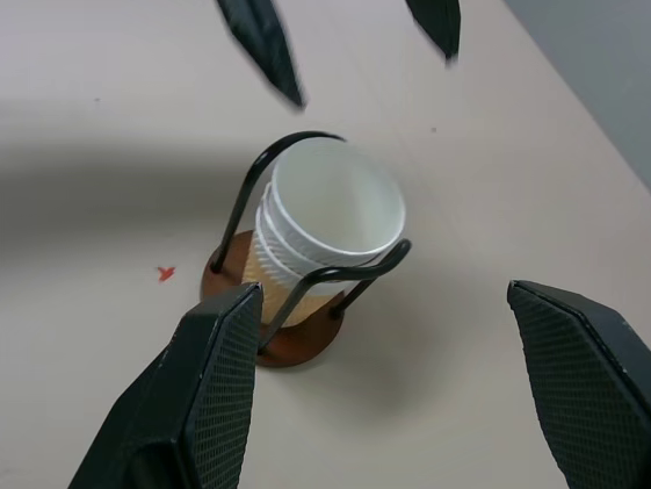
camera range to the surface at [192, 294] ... 311 mm
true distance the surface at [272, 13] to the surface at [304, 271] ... 117 mm
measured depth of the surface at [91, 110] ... 357 mm
